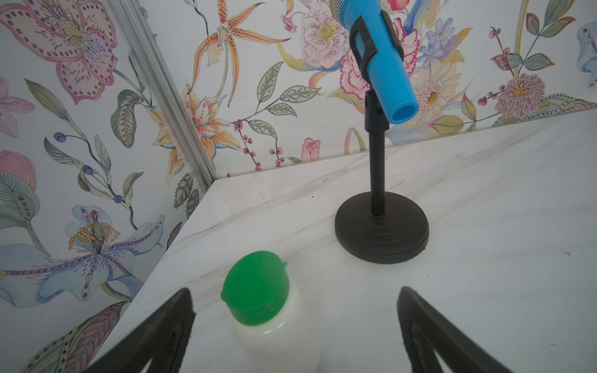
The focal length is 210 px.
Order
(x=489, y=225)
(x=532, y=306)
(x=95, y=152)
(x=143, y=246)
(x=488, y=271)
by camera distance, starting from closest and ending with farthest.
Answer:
(x=532, y=306) < (x=488, y=271) < (x=489, y=225) < (x=95, y=152) < (x=143, y=246)

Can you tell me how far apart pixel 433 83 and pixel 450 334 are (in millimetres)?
509

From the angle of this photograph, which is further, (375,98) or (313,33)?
(313,33)

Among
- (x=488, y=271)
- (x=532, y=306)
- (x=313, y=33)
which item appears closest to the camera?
(x=532, y=306)

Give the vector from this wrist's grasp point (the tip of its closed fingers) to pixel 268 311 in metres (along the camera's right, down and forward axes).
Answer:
(-0.015, 0.020, 0.029)

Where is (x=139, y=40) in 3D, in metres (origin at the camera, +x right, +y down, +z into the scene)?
(-0.302, -0.255, 0.406)

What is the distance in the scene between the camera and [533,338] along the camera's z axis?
160mm

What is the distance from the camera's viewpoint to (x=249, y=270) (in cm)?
13.8

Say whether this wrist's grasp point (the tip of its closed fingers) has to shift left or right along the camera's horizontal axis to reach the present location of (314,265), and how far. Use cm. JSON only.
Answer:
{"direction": "right", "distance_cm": 2.4}

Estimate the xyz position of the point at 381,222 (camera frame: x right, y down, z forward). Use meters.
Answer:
(0.109, 0.049, 0.266)

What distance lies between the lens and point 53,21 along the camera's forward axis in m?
0.286

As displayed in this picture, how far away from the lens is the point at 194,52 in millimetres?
433

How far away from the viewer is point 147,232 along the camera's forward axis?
0.382 m

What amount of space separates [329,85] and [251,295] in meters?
0.430

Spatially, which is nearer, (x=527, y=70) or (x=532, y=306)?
(x=532, y=306)

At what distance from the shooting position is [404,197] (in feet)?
0.972

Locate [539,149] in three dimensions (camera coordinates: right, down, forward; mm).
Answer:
(392, -47, 335)

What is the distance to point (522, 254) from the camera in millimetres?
212

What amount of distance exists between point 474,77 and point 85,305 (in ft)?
2.493

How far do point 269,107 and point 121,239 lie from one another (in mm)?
360

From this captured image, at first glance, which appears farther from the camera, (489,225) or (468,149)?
(468,149)

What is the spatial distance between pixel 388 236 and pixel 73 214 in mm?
409

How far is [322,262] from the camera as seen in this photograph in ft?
0.842

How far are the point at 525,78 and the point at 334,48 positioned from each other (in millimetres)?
400

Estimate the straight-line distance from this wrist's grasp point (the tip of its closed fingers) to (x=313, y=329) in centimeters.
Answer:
13.5

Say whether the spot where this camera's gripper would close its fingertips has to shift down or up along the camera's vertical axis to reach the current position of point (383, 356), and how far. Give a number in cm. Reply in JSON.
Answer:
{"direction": "down", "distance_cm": 8.3}

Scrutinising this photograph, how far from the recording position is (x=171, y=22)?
1.343 feet
